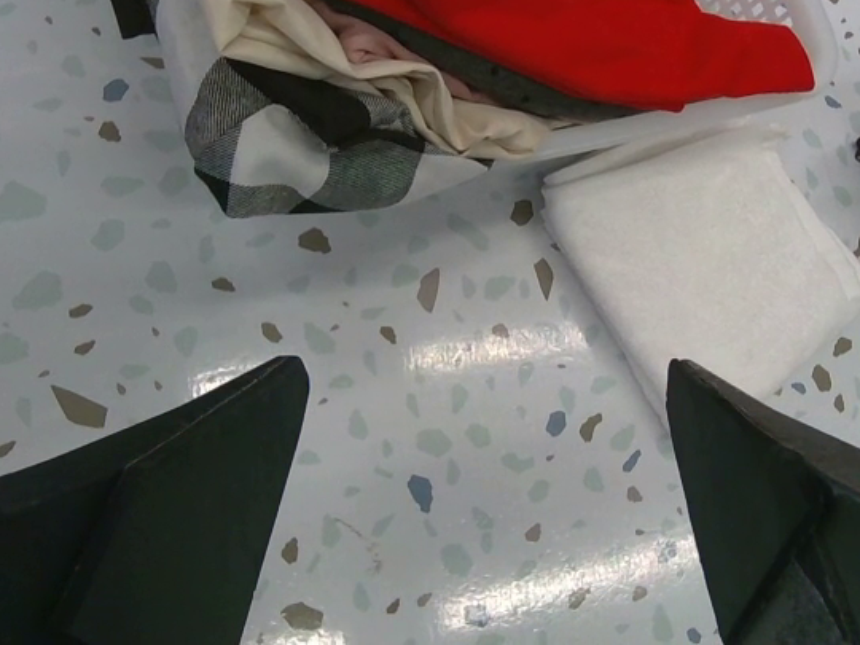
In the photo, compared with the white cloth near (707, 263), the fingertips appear lower.
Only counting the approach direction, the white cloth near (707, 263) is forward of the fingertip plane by 18.4 centimeters.
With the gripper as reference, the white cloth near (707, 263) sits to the right.
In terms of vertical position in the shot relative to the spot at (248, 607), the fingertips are further up.
